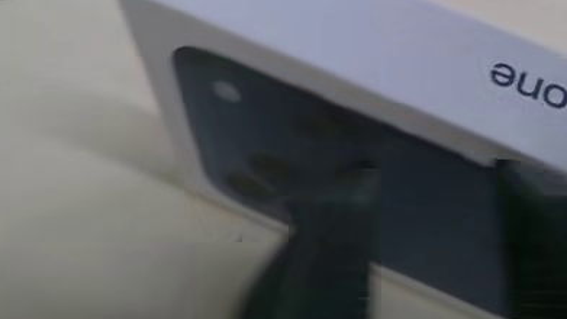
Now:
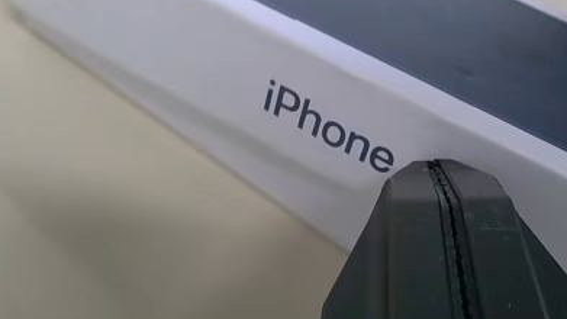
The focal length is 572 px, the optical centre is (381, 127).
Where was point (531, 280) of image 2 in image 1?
on the gripper
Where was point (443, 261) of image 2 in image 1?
on the gripper
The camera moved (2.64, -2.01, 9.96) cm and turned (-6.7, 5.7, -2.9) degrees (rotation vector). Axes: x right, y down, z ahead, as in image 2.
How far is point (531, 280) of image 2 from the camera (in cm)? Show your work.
Same point in image 1: it moves with the camera, so can't triangulate
Depth ~ 6.5 cm
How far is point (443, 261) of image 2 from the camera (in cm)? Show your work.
Same point in image 1: it moves with the camera, so can't triangulate
Depth ~ 6.8 cm
